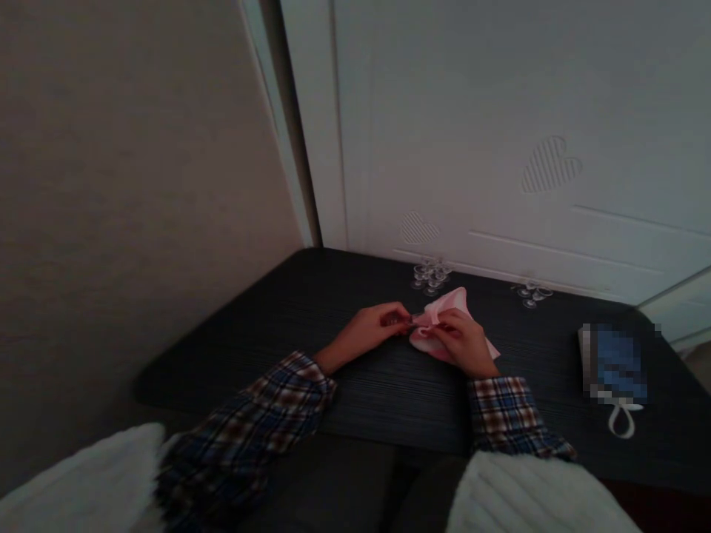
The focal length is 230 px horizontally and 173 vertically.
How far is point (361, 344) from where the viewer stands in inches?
12.40

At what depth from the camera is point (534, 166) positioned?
27.2cm

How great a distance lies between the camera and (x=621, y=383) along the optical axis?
23.6 cm

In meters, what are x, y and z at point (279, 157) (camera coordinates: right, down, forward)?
(-0.107, -0.222, 0.421)

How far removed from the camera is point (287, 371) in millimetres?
279

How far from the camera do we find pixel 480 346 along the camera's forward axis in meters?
0.272

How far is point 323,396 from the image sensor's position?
0.899ft

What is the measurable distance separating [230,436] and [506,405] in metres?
0.260

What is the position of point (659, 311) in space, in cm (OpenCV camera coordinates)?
(68.3, 14.2, 34.7)

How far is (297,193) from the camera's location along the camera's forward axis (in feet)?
1.577

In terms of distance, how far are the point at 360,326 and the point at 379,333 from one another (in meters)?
0.028

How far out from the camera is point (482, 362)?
26.8 centimetres

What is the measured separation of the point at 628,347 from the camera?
237mm

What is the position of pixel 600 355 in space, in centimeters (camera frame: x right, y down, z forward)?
(35.7, 18.1, 25.4)

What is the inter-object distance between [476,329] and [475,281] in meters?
0.236

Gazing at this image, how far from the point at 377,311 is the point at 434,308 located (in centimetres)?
7.8

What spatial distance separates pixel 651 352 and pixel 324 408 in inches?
21.21

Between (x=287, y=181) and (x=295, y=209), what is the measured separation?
6.7cm
